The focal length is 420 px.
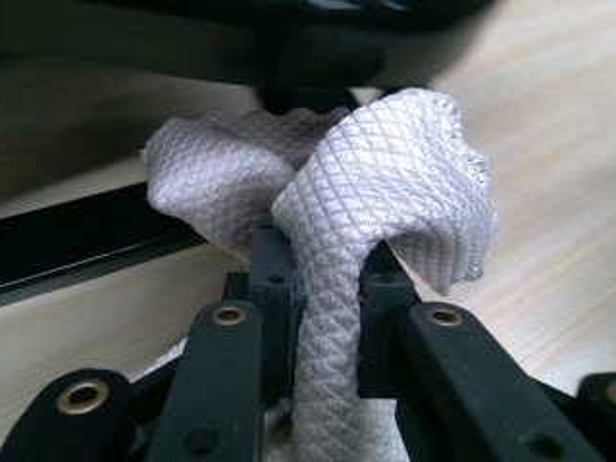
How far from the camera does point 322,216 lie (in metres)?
0.085

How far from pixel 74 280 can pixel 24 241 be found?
23 millimetres

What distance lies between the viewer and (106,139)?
179 millimetres

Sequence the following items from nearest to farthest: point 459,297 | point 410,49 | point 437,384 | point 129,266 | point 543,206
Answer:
point 437,384 < point 410,49 < point 129,266 < point 459,297 < point 543,206

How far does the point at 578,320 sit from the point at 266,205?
6.13 inches

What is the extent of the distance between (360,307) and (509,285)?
0.423ft

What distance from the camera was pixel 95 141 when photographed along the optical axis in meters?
0.177

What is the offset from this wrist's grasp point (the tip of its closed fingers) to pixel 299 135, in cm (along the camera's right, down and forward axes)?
(-0.3, -3.4, 0.2)

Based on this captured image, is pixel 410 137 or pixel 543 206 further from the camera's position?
pixel 543 206

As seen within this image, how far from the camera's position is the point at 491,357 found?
65 millimetres

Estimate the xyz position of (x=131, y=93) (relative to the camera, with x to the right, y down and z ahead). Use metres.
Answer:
(-0.084, -0.066, 0.192)

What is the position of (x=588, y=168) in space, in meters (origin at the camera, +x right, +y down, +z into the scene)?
(0.145, -0.033, 0.228)

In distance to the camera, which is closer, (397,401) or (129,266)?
(397,401)

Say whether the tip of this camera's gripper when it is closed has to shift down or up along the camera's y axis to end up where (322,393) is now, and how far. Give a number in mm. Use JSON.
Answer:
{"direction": "down", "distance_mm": 24}

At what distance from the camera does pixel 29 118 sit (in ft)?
0.577

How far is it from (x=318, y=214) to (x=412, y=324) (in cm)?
2.8

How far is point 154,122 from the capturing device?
18.8 cm

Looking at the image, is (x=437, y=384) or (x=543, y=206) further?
(x=543, y=206)

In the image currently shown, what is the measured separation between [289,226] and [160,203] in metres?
0.035

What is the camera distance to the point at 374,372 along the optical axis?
0.268 feet

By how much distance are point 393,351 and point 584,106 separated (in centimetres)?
23.8

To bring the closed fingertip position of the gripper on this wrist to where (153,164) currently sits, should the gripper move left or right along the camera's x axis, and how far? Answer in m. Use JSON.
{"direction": "left", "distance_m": 0.044}

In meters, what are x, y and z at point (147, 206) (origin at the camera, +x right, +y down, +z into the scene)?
(-0.064, -0.010, 0.162)

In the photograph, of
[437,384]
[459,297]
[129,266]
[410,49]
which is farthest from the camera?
[459,297]

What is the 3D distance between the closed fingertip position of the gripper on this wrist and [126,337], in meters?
0.079

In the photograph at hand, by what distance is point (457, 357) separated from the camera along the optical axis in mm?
65

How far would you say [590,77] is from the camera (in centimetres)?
26.2
